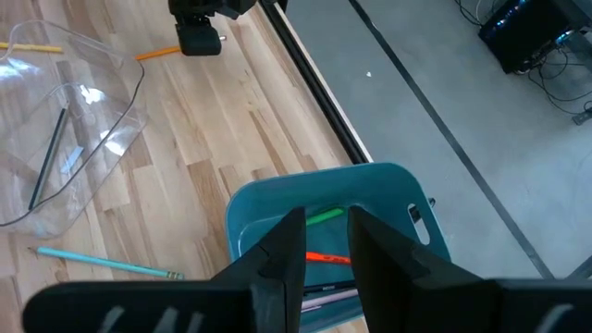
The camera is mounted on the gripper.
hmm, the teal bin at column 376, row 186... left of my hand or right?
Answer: right
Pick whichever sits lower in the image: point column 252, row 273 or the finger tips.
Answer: point column 252, row 273
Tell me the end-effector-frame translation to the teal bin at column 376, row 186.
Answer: right: 10.7 cm, down: 13.8 cm, forward: 33.6 cm
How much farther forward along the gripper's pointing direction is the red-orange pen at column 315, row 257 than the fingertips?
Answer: 28.8 cm
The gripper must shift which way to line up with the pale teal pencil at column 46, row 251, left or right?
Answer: left
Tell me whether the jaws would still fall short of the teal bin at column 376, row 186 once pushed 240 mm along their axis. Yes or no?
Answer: yes
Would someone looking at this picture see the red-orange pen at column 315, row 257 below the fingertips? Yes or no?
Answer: yes
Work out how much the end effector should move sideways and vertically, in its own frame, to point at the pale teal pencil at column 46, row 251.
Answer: left: 32.9 cm, down: 17.1 cm
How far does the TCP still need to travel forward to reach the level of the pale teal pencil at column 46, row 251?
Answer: 21.3 cm
